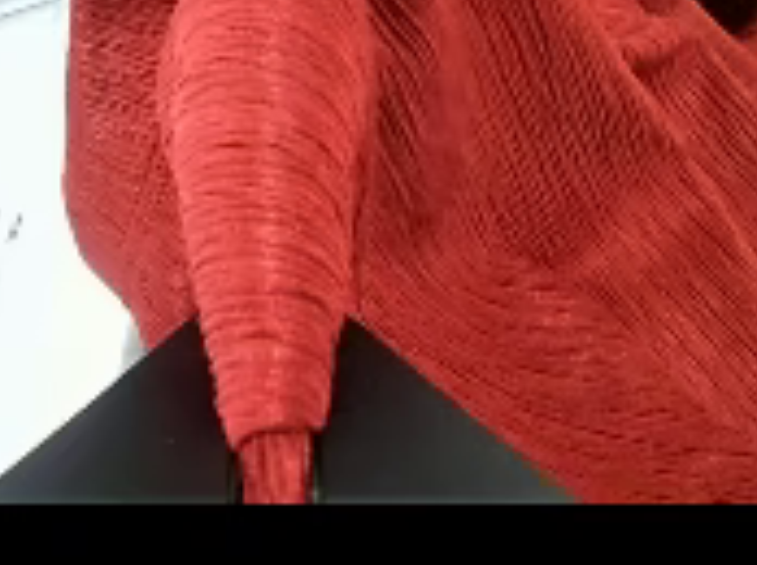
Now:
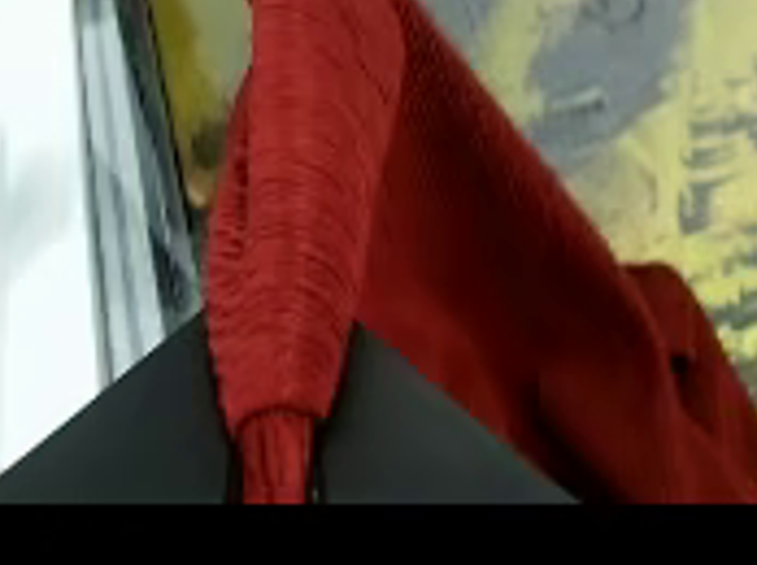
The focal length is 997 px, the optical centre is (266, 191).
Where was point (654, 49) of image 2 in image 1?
out of view
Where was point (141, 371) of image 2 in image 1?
on the gripper
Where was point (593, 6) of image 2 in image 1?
out of view
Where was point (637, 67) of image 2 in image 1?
out of view
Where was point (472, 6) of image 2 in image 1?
out of view
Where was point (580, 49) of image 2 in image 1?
out of view
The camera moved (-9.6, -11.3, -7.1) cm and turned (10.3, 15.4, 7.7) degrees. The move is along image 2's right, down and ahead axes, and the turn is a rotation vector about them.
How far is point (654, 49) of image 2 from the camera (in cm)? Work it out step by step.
Match in image 1: out of view, so can't triangulate
Estimated depth ≈ 76.4 cm
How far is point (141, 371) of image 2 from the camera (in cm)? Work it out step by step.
Match in image 1: it moves with the camera, so can't triangulate
Estimated depth ≈ 15.9 cm
